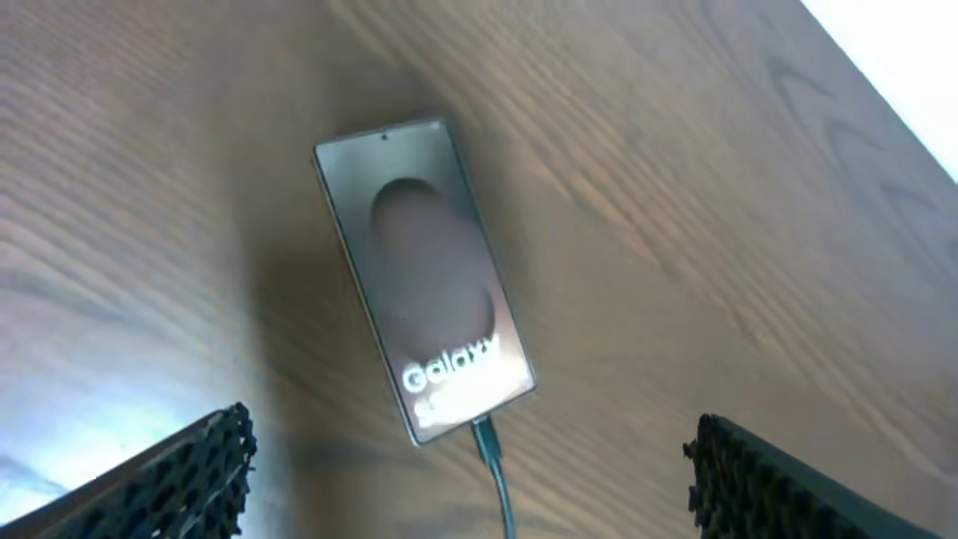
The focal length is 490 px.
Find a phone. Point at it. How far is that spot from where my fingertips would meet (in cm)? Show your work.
Where the fingertips would meet: at (478, 443), depth ≈ 9.5 cm
Phone: at (391, 169), depth ≈ 25.7 cm
Ahead = object depth − fingertip depth = 25.7 − 9.5 = 16.2 cm
Right of the fingertips ≈ -4.8 cm
Down from the fingertips ≈ -8.7 cm
Distance = √(ahead² + right² + down²) = √(16.2² + (-4.8)² + (-8.7)²) = 19.0 cm
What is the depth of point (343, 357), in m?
0.244
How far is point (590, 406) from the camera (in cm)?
30.6
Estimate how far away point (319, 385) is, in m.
0.238
